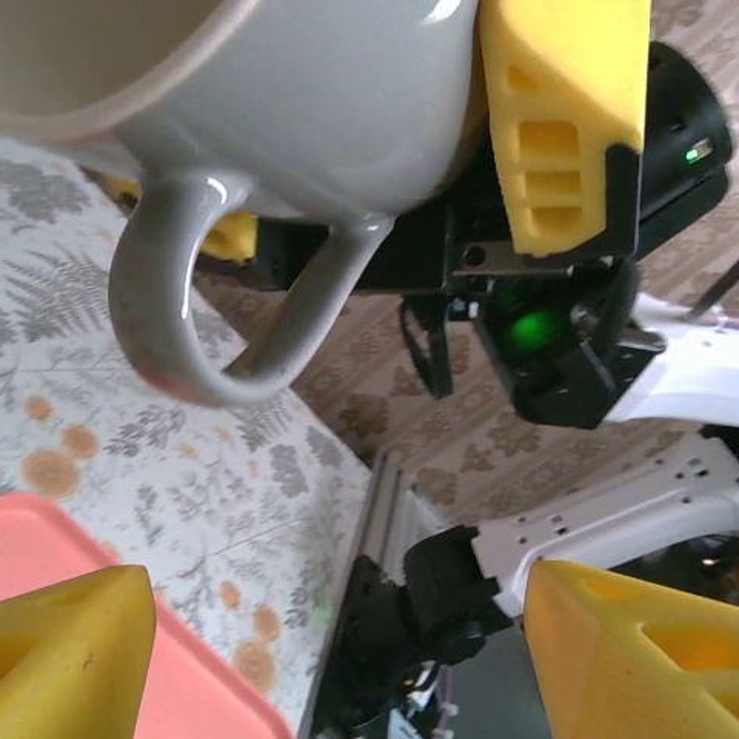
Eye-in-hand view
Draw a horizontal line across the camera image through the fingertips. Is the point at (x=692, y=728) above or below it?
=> below
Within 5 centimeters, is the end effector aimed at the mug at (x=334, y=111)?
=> no
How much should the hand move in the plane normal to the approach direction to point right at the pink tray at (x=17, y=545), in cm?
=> 19.0 centimeters to the left, 18.0 centimeters down
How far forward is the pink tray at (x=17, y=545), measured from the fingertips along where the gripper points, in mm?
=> approx. 207 millimeters
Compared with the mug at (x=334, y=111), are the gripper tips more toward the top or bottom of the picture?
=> bottom
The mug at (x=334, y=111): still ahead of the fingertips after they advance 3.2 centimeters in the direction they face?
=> no
